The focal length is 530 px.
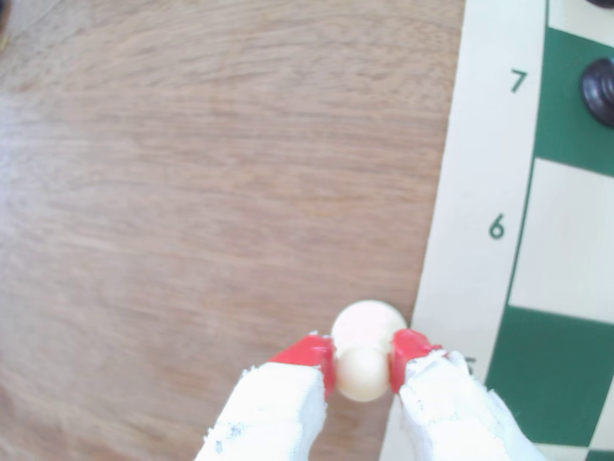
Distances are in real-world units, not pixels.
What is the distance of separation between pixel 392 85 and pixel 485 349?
0.07 m

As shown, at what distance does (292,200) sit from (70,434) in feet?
0.38

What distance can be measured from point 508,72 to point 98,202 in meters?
0.12

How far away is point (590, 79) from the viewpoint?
11.1 cm

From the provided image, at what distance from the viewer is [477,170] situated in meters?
0.12

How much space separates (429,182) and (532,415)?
0.07 metres

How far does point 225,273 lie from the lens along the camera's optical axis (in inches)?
5.44

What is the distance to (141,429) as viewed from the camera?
5.78 inches

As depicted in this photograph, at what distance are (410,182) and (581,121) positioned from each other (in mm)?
48

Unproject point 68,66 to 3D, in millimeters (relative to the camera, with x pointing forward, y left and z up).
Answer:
(147, 79, 54)

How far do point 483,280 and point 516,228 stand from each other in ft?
0.05

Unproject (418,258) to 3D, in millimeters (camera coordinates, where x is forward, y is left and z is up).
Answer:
(127, -27, -7)

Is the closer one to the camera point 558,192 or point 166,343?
point 558,192

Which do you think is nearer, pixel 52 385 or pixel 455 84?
pixel 455 84

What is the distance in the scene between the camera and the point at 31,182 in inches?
5.96

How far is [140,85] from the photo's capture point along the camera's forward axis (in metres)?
0.14

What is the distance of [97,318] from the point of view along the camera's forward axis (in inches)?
5.81

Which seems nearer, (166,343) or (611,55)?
(611,55)

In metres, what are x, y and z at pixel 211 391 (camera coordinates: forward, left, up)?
(0.141, 0.028, -0.045)

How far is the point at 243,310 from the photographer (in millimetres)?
138

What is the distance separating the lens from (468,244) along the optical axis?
12.4 centimetres
